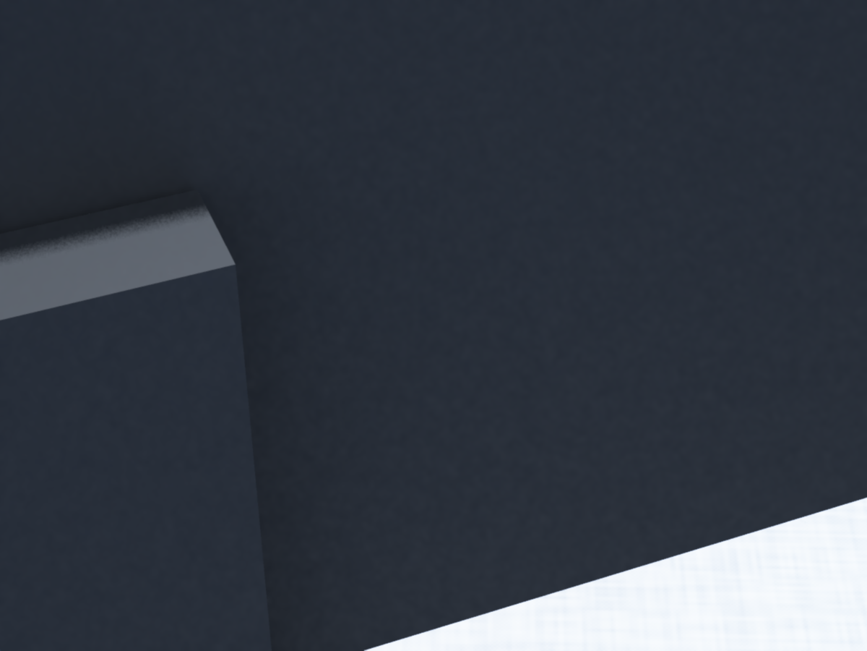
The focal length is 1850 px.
From the camera's viewpoint, the closer of the surface at [467, 528] and the surface at [381, 240] is the surface at [381, 240].
Out of the surface at [92, 511] and the surface at [397, 418], the one further from the camera is the surface at [397, 418].
The surface at [97, 521] and the surface at [575, 592] differ in depth, and the closer of them is the surface at [97, 521].
The surface at [485, 282] appears at a camera distance of 15.5 in.
